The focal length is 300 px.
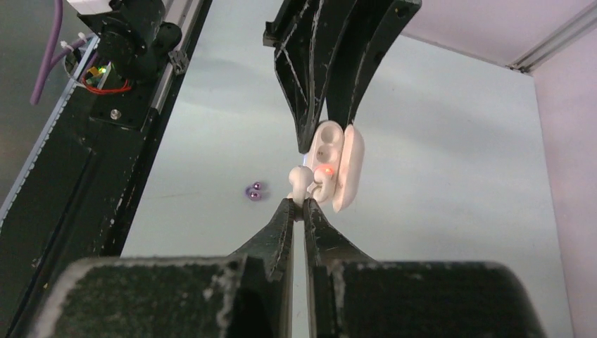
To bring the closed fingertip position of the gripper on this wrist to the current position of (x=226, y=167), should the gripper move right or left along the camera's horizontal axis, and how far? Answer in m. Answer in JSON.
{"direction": "left", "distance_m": 0.112}

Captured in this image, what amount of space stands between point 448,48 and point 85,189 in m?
0.75

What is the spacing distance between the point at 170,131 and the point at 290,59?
29.7cm

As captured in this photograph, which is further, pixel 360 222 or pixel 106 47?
pixel 360 222

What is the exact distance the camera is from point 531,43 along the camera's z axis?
0.67 meters

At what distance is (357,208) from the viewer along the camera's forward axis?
18.88 inches

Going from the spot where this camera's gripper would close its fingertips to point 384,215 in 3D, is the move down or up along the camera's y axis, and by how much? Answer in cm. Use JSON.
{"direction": "down", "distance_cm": 5.6}

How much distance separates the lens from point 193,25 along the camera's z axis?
52.7cm

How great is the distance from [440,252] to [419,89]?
12.23 inches

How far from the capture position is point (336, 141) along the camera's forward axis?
0.23m

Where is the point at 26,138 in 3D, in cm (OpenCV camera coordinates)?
(-37.2, -4.3, 40.6)

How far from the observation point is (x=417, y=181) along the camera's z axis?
52.1 centimetres

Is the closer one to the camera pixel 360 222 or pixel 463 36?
pixel 360 222

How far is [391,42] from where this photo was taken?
0.20 meters

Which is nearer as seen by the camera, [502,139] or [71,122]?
[71,122]

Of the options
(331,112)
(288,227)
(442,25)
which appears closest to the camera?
(288,227)

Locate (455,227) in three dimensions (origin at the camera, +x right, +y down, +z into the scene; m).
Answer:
(0.261, 0.097, 0.508)

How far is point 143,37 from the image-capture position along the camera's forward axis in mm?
365

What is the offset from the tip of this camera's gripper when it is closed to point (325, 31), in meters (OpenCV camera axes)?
(0.016, -0.104, 0.039)

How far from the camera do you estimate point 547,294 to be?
50.5cm

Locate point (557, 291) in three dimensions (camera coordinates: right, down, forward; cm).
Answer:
(43.6, 20.7, 51.1)

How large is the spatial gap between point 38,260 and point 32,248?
0.054 feet

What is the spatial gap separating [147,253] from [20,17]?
1.366ft

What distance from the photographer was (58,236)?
376 mm

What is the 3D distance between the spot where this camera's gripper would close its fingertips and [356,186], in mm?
85

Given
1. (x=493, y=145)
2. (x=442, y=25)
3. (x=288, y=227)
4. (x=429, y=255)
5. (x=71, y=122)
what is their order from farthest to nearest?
(x=442, y=25) > (x=493, y=145) > (x=429, y=255) > (x=71, y=122) > (x=288, y=227)

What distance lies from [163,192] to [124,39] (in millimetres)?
199
